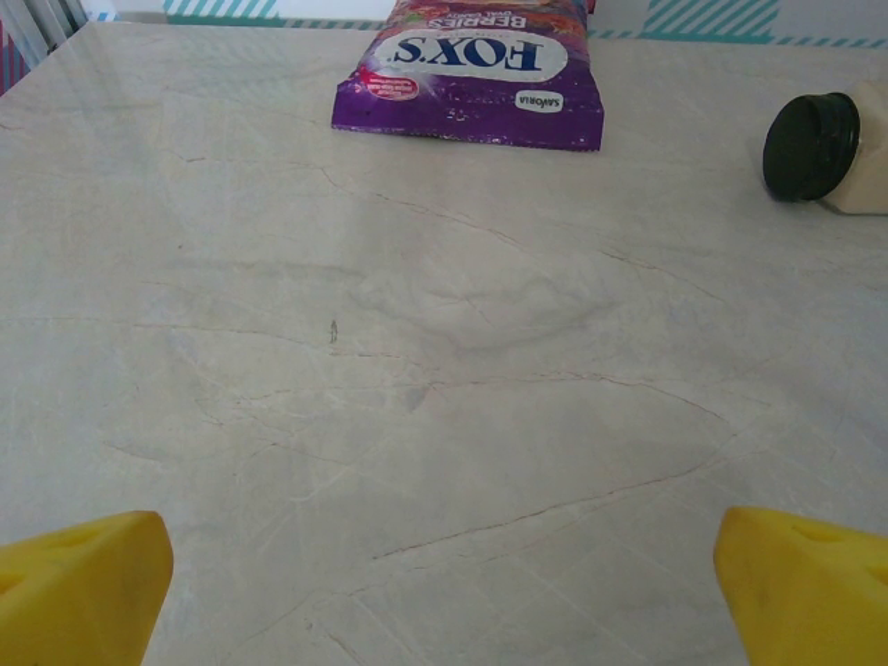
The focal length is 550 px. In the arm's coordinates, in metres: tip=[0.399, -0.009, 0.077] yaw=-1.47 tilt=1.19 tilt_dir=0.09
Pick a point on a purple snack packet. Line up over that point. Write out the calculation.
Purple snack packet: pixel (466, 70)
Spot straight below the gripper: (434, 630)
Offset right in the image ≈ 0.017 m
Offset up in the image ≈ 0.250 m
Image right, in the arm's axes = (cos(yaw), sin(yaw)) = (cos(-1.47), sin(-1.47)) = (0.101, -0.995)
Image up, in the arm's axes = (-sin(yaw), cos(yaw)) = (0.995, 0.101)
Move = offset right × image right + offset up × image up = 0.017 × (0.101, -0.995) + 0.250 × (0.995, 0.101) = (0.250, 0.008) m
Goal = tip + move = (0.399, -0.009) + (0.250, 0.008) = (0.649, -0.001) m
Length of the move = √(0.250² + 0.008²) = 0.250 m
Already lined up (within 0.02 m)? 0.250 ≥ 0.02, so no
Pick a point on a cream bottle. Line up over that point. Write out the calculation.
Cream bottle: pixel (827, 139)
Spot straight below the gripper: (434, 630)
Offset right in the image ≈ 0.160 m
Offset up in the image ≈ 0.170 m
Image right, in the arm's axes = (cos(yaw), sin(yaw)) = (cos(-1.47), sin(-1.47)) = (0.101, -0.995)
Image up, in the arm's axes = (-sin(yaw), cos(yaw)) = (0.995, 0.101)
Move = offset right × image right + offset up × image up = 0.160 × (0.101, -0.995) + 0.170 × (0.995, 0.101) = (0.185, -0.142) m
Goal = tip + move = (0.399, -0.009) + (0.185, -0.142) = (0.584, -0.151) m
Length of the move = √(0.185² + (-0.142)²) = 0.233 m
Already lined up (within 0.02 m)? 0.233 ≥ 0.02, so no
